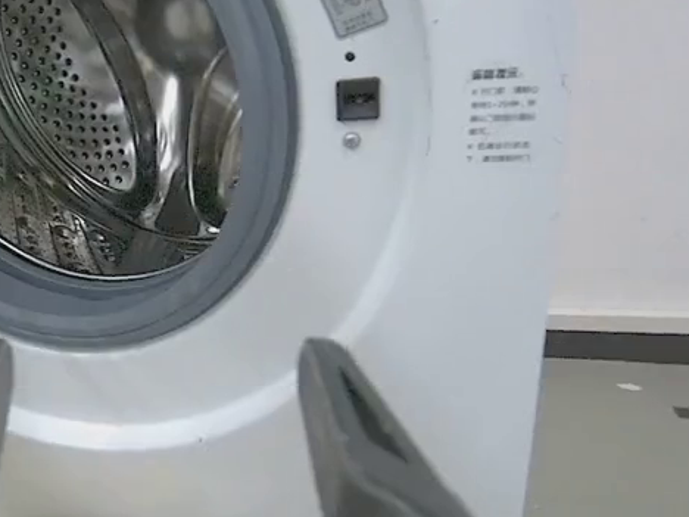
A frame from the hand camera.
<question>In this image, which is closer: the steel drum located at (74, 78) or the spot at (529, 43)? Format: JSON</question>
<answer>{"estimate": "spot at (529, 43)"}</answer>
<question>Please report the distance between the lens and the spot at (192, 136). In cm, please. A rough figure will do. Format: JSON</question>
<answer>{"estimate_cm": 83}</answer>
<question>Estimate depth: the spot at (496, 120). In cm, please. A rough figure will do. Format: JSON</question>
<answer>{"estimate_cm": 39}</answer>
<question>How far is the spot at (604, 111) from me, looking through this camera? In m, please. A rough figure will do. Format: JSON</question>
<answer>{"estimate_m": 0.91}</answer>
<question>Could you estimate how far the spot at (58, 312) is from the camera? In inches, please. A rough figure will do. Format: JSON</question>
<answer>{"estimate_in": 20}</answer>
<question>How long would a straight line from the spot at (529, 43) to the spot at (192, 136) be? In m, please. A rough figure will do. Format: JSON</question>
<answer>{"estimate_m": 0.52}</answer>
